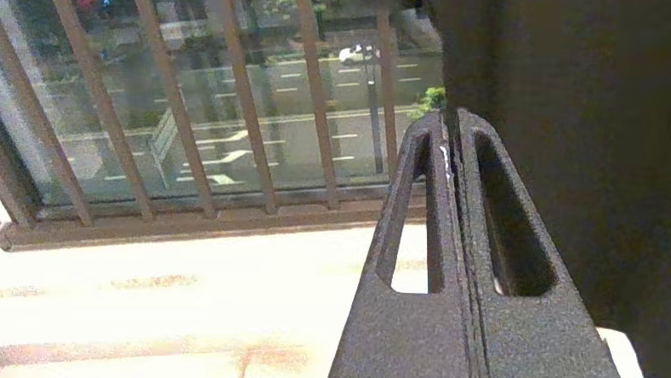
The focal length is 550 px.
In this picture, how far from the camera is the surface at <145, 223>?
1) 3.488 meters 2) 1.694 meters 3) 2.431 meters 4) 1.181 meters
4) 1.181 meters
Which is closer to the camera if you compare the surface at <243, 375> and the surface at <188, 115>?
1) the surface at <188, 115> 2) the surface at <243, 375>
1) the surface at <188, 115>
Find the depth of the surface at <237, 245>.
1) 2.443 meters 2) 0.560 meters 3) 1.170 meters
3) 1.170 meters
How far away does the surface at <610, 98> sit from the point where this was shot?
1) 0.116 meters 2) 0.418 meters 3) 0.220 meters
2) 0.418 meters
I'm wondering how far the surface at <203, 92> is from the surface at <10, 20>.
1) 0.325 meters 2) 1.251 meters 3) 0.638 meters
1) 0.325 meters
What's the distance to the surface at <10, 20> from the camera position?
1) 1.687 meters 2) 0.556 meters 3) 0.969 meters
3) 0.969 meters
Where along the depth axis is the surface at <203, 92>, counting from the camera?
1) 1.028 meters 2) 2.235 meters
1) 1.028 meters
